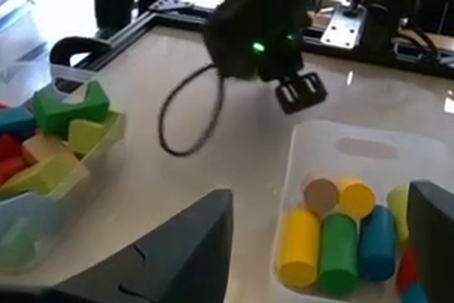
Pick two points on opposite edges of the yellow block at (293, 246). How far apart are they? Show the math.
Actual size ≈ 3.2 cm
Opposite edges: (279, 245), (319, 250)
Size in pixels = √((319 − 279)² + (250 − 245)²) = 40 px
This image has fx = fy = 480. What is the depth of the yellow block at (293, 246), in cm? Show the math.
Distance = focal length × actual size ÷ size in pixels = 480 × 3.2 ÷ 40 = 38.4 cm
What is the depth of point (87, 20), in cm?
299.5
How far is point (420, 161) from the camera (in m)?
0.43
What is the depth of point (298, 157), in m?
0.43
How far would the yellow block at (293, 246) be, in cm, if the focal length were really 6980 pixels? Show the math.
Distance = focal length × actual size ÷ size in pixels = 6980 × 3.2 ÷ 40 = 558.4 cm
